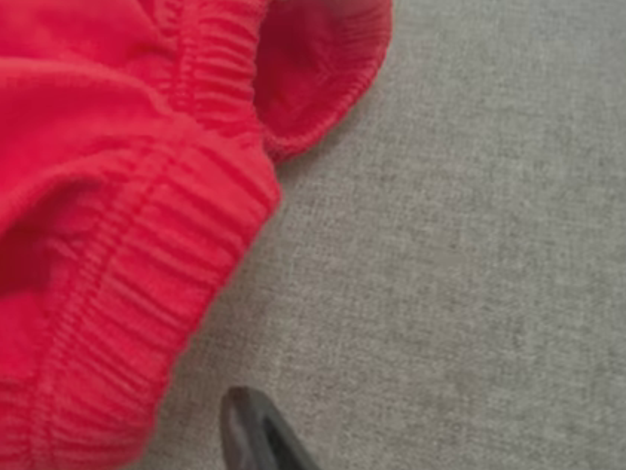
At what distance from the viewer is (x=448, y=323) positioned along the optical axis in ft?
0.504

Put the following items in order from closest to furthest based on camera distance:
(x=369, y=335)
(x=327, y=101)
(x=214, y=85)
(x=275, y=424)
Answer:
(x=275, y=424)
(x=214, y=85)
(x=369, y=335)
(x=327, y=101)

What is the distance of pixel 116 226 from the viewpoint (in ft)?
0.370

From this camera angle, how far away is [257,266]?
15.9 cm

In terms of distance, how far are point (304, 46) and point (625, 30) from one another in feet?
0.327

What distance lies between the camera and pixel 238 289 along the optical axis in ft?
0.506

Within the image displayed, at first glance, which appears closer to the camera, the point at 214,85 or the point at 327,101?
the point at 214,85

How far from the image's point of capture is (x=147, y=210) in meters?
0.114

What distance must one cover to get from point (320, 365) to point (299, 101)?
7.0cm

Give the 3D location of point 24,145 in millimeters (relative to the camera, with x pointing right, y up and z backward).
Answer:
(-47, 16, -116)

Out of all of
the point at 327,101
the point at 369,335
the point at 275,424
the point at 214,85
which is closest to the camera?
the point at 275,424

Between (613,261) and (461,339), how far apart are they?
3.9cm

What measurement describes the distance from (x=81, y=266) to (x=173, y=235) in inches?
0.61

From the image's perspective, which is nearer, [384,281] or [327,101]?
[384,281]

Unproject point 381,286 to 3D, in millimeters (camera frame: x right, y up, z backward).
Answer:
(13, -11, -158)

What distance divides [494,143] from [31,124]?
116 mm

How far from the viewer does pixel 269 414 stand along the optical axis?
10.0 centimetres

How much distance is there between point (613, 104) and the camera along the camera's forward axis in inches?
8.20

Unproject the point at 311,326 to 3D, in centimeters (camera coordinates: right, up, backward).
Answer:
(0.0, -1.8, -15.0)

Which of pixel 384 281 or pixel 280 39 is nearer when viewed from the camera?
pixel 384 281

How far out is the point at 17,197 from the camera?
110 millimetres

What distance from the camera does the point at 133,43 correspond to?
13.0 cm

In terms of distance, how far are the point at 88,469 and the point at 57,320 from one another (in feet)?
0.087
